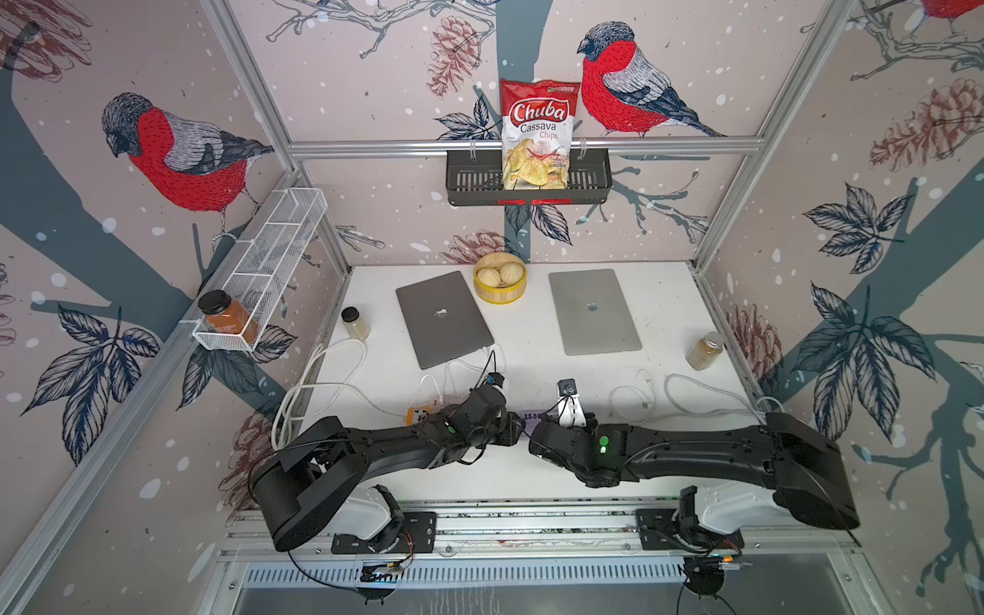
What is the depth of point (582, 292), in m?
1.155
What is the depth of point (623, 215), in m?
1.169
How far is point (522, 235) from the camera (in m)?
1.206
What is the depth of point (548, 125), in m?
0.859
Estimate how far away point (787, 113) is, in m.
0.869
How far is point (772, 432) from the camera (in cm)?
45.6
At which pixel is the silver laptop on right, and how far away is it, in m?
(593, 313), 1.091 m
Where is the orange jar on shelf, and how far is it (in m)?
(240, 311), 0.647 m
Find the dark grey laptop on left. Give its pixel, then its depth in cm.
(444, 323), 108.0 cm
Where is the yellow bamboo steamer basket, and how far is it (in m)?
(500, 278), 1.131 m
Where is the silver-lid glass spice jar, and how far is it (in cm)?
(704, 351), 92.7 cm
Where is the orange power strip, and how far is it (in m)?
(414, 412), 0.881 m
